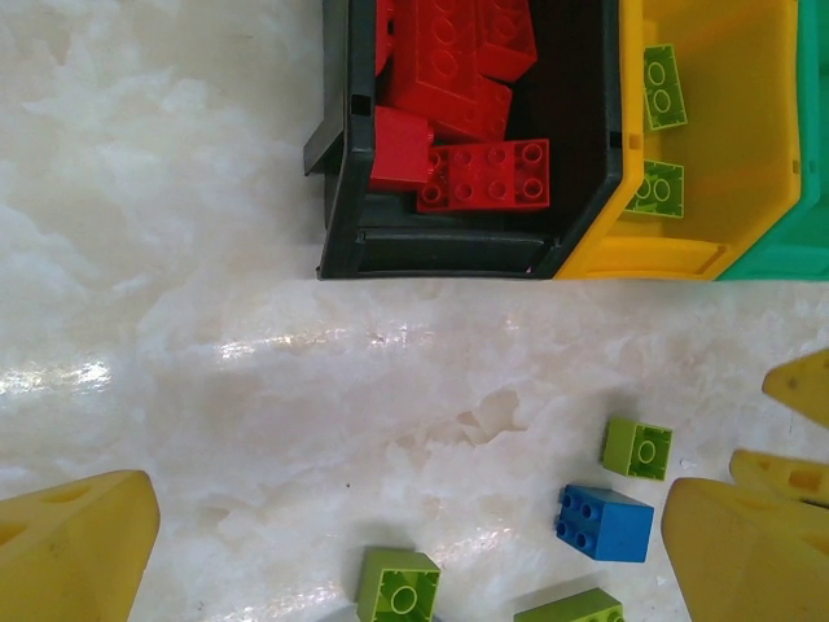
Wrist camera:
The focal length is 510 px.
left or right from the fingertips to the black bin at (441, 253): right
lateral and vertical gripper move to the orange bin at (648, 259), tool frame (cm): 12.9 right / 2.2 down
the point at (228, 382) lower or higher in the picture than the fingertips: higher
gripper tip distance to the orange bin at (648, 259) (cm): 23.3
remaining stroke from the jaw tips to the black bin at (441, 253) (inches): 5.8
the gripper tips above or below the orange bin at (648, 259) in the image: below
